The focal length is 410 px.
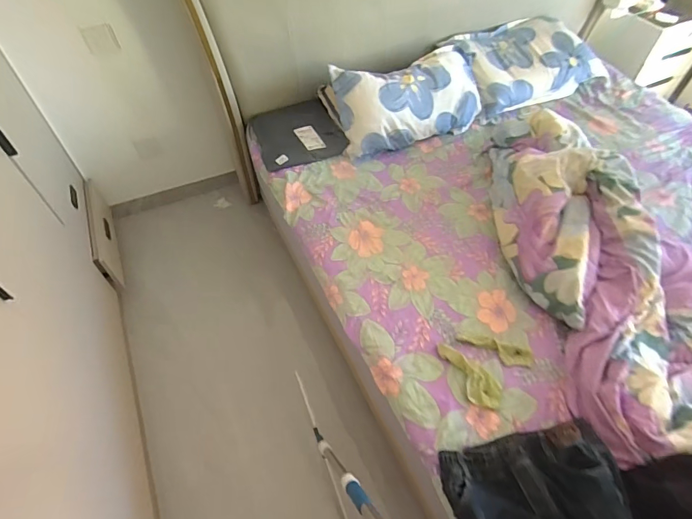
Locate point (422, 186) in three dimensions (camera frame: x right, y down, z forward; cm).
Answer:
(26.9, -25.7, 143.5)

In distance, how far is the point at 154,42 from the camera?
156.8 centimetres

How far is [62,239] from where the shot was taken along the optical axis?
4.082 feet

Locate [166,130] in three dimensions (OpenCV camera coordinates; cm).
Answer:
(-77.8, -56.0, 177.1)

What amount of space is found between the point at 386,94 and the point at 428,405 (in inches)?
41.18

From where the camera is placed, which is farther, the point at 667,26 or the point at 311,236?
the point at 667,26

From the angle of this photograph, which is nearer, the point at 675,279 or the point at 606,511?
the point at 606,511

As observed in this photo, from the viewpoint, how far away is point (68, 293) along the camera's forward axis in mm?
1227

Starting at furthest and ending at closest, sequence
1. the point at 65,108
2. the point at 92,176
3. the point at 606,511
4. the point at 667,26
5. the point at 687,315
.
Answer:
the point at 667,26, the point at 92,176, the point at 65,108, the point at 687,315, the point at 606,511

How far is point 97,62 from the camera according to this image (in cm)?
152.1

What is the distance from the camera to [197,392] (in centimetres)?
144.8

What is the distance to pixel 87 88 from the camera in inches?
61.48

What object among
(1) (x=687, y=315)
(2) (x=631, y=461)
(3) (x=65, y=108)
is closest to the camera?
(2) (x=631, y=461)

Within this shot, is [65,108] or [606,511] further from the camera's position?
[65,108]

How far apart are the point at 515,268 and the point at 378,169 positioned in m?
0.598

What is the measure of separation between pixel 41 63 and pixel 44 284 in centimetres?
84.1

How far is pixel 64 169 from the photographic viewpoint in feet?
4.861

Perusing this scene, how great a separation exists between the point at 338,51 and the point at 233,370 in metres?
1.270

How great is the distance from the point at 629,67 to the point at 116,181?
260.9cm

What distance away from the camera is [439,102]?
155.9cm

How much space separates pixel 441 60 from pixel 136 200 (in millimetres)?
1444

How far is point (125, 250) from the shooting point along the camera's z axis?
6.205 ft

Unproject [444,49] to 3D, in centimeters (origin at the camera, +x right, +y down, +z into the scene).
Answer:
(39.5, -83.8, 162.9)
